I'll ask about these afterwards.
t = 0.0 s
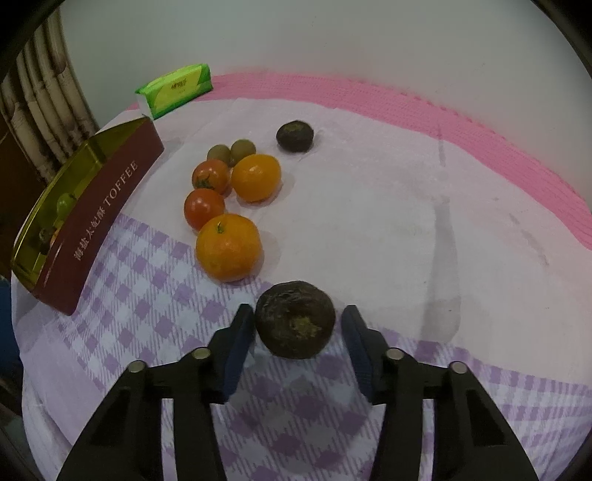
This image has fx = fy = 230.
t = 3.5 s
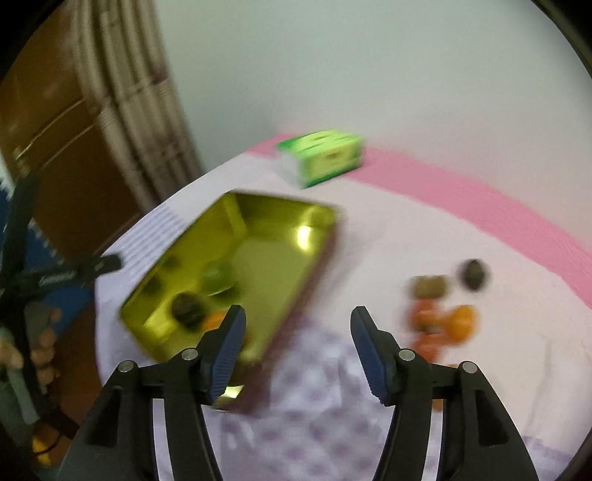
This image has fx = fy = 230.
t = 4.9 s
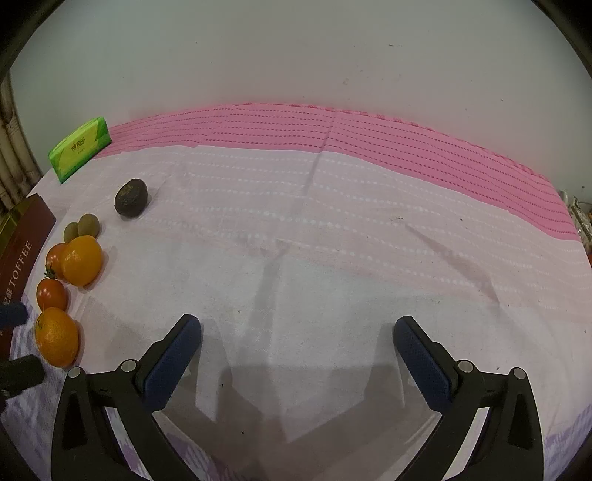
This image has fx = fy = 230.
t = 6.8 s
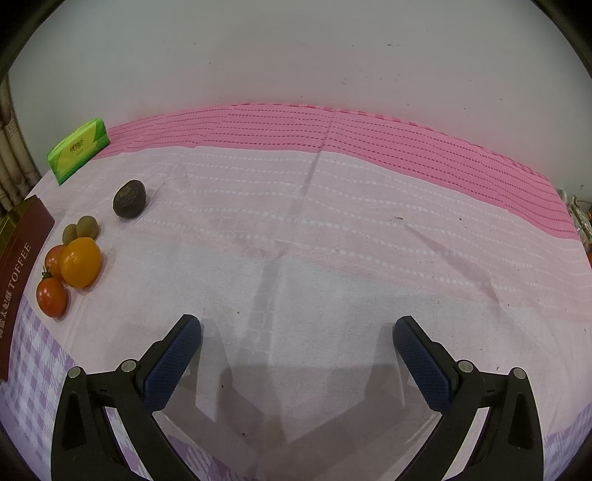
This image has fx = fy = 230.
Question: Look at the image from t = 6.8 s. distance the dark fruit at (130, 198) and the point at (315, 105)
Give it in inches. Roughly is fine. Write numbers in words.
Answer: eleven inches

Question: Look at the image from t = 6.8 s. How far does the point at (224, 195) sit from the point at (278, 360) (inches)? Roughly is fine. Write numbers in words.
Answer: five inches

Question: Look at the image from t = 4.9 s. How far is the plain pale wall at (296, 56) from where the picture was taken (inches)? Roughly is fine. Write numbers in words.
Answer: nine inches

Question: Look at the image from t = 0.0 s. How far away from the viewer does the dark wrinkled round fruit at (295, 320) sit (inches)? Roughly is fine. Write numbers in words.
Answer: four inches

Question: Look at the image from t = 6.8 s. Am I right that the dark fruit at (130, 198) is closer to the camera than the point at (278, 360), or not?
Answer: no

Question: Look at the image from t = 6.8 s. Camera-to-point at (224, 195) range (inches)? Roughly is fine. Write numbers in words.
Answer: seven inches

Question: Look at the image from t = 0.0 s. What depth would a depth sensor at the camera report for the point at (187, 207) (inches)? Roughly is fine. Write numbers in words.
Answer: six inches

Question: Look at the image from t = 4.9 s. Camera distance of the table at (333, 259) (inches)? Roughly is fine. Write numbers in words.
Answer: five inches

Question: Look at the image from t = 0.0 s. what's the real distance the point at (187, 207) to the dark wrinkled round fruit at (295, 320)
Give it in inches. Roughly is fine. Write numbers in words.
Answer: four inches

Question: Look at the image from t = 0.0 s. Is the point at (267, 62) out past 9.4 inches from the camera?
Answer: yes

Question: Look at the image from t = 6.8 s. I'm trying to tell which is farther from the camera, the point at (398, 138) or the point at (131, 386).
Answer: the point at (398, 138)

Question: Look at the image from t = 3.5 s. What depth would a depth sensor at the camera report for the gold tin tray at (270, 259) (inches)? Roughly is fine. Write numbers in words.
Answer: eleven inches

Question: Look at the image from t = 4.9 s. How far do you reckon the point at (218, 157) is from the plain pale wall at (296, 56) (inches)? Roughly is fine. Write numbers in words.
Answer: eight inches

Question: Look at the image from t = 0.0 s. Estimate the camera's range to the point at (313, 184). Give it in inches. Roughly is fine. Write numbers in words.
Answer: seven inches

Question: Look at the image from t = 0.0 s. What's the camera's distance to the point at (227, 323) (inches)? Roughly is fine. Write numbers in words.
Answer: five inches

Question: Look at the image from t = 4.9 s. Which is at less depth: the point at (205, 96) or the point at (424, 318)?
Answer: the point at (424, 318)

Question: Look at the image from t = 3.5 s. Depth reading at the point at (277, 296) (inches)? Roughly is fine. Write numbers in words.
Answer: nine inches

